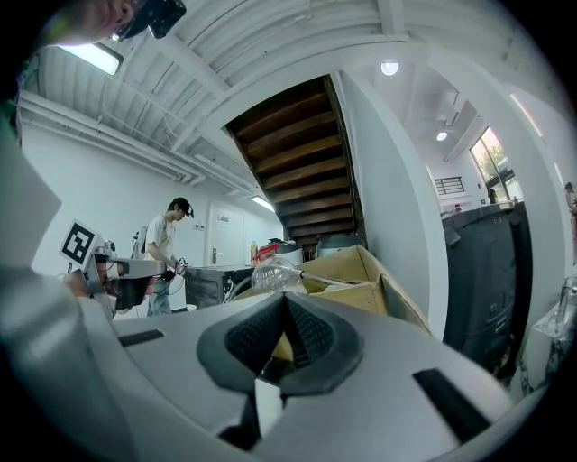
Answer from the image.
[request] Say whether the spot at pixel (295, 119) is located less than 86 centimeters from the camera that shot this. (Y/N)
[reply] N
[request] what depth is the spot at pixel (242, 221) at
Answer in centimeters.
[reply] 332.3 centimeters
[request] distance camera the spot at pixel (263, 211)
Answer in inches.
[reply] 159.5 inches
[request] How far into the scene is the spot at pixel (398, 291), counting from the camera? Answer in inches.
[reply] 9.4 inches
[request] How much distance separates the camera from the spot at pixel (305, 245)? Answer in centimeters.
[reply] 265.1 centimeters
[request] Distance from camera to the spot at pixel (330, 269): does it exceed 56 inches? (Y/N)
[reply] N
